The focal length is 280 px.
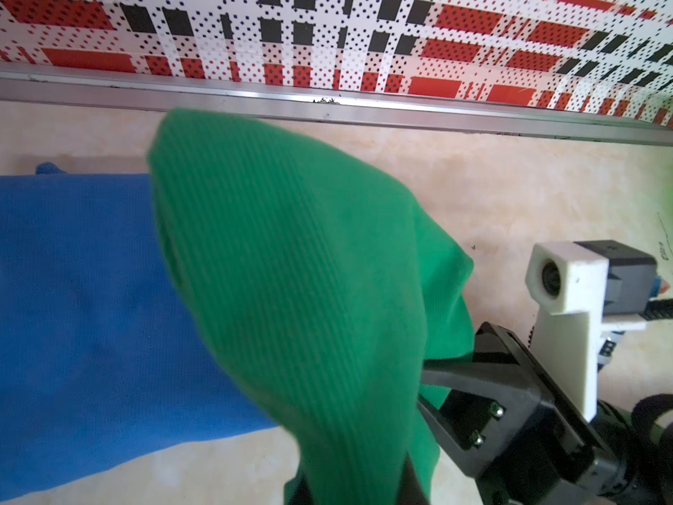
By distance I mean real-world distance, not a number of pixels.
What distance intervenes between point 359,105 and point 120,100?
0.24 metres

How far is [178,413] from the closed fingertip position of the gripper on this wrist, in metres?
0.13

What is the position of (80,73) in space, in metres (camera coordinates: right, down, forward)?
(-0.241, -0.158, 0.284)

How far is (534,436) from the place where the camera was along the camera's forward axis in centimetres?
14.7

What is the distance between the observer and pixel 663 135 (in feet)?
1.33

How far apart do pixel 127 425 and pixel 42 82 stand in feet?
0.98

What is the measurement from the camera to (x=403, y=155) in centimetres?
30.0

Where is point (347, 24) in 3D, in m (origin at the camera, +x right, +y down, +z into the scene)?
(0.012, -0.209, 0.276)

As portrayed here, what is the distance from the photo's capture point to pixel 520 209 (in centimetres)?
30.6

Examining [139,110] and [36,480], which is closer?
[36,480]

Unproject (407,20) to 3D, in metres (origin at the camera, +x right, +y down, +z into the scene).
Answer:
(0.072, -0.216, 0.277)

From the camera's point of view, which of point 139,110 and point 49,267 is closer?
point 49,267

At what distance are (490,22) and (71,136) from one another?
1.326 feet

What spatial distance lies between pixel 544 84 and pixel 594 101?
0.10m

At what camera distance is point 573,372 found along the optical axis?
0.482ft

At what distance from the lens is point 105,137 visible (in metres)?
0.25

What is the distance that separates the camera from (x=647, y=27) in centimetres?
29.5

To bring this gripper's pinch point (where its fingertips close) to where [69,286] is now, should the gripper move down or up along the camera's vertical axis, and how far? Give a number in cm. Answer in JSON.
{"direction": "up", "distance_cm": 3.0}

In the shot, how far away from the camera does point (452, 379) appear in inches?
5.65

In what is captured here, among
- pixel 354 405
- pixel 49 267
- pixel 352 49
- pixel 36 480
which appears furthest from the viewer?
pixel 352 49

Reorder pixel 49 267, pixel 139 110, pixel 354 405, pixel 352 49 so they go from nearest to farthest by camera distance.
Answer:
1. pixel 354 405
2. pixel 49 267
3. pixel 139 110
4. pixel 352 49

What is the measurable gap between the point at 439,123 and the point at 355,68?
4.47 inches

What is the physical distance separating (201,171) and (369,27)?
295mm

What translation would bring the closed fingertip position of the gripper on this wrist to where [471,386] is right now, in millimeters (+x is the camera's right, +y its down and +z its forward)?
(65, 15, 49)

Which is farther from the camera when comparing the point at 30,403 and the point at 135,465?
the point at 135,465

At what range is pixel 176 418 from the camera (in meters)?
0.17

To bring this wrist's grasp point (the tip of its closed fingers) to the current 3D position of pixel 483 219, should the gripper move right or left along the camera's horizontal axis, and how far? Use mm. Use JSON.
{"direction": "right", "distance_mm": 153}
